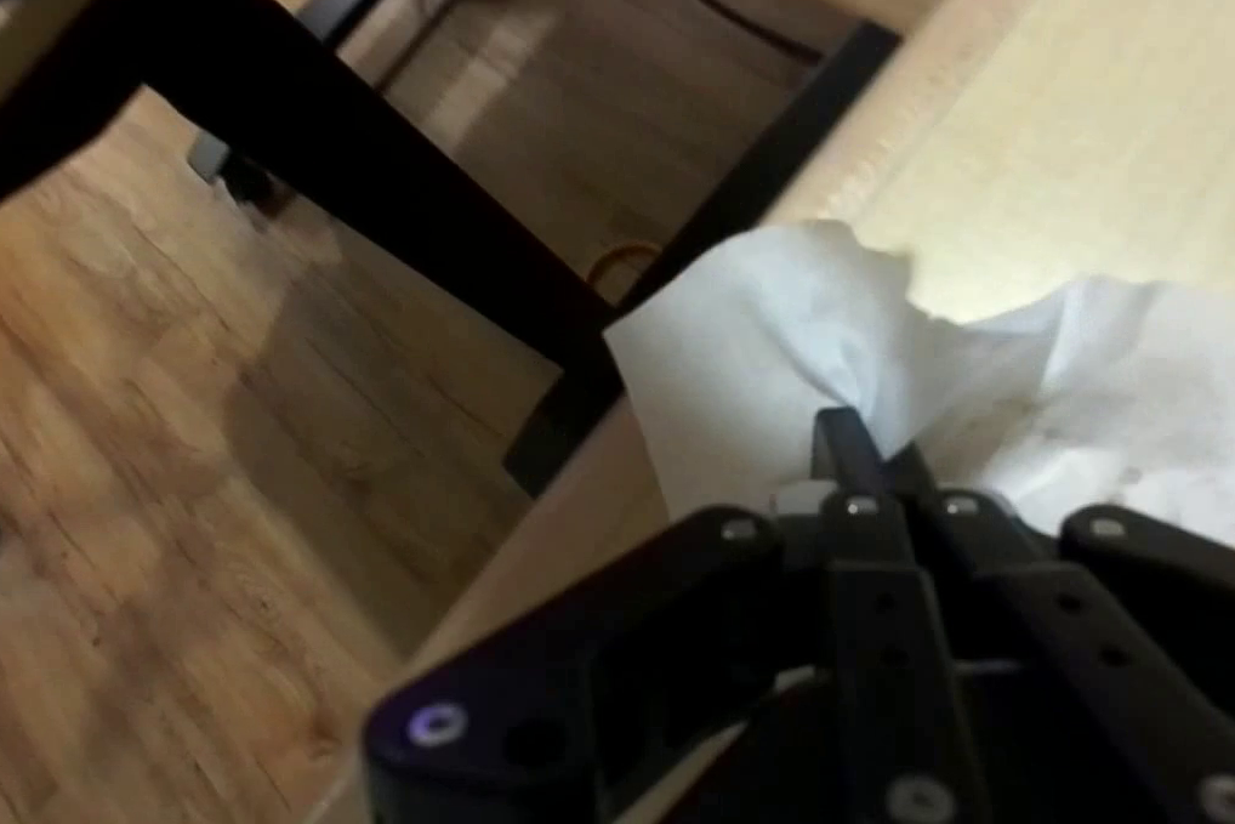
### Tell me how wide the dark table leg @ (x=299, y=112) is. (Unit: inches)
3

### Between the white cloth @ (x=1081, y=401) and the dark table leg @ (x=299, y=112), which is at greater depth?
dark table leg

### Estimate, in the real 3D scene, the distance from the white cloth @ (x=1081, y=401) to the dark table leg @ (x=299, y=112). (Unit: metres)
0.50

